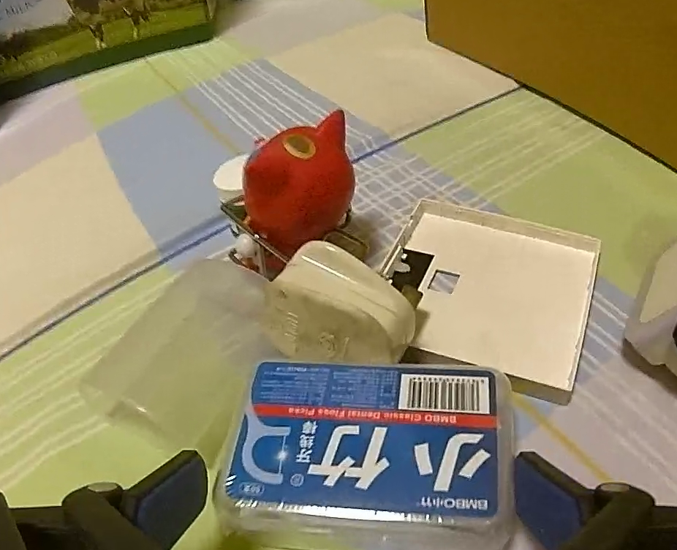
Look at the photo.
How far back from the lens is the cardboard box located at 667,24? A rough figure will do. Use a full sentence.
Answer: From where the picture was taken, the cardboard box located at 667,24 is about 22 cm away.
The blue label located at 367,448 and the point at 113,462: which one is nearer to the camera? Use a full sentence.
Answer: Of the blue label located at 367,448 and the point at 113,462, the lower depth value goes to the blue label located at 367,448.
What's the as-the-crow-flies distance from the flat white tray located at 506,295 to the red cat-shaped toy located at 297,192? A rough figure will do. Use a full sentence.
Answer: Measured point to point, the flat white tray located at 506,295 and the red cat-shaped toy located at 297,192 are 9 cm apart.
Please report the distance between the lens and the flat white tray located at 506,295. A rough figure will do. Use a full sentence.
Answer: The flat white tray located at 506,295 lies at roughly 22 cm from the camera.
